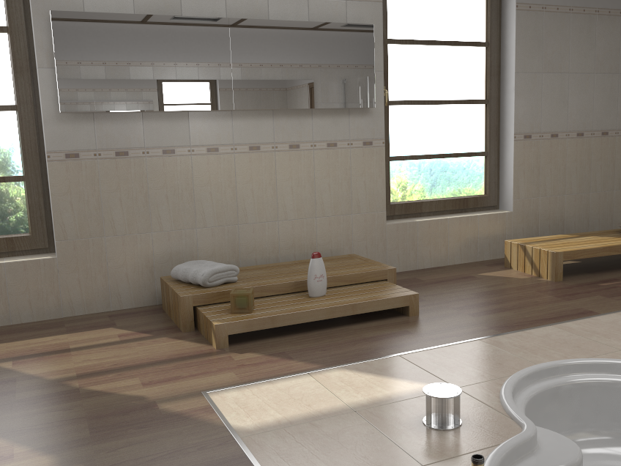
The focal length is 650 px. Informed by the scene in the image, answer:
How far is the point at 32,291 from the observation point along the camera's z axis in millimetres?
4153

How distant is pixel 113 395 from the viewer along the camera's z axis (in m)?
2.91

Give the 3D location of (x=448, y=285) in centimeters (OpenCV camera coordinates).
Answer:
(101, 38, 471)

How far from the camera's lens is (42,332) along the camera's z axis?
393 cm

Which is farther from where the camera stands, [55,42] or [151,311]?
[151,311]

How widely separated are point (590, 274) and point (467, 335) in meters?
1.85

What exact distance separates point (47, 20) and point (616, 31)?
4753mm

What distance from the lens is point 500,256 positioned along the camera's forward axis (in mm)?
5621

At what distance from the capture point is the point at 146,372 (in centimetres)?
318

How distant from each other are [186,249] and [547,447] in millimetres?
2839

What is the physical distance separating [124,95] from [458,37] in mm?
2819

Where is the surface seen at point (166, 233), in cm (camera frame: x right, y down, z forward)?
(-98, 0, 444)

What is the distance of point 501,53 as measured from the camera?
5.58 meters

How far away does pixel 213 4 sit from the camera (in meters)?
4.38

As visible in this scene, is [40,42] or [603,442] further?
[40,42]

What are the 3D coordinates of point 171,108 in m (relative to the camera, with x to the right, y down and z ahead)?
(-0.91, -0.81, 4.28)

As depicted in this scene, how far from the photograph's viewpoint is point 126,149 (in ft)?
14.0

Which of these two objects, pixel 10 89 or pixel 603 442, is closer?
pixel 603 442

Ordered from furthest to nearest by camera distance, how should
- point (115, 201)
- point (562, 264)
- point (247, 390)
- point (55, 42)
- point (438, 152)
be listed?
point (438, 152), point (562, 264), point (115, 201), point (55, 42), point (247, 390)

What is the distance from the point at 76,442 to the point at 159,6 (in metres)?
2.87

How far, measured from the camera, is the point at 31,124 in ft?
13.7

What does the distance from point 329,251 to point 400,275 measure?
623 millimetres

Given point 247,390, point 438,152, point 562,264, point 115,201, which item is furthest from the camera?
point 438,152
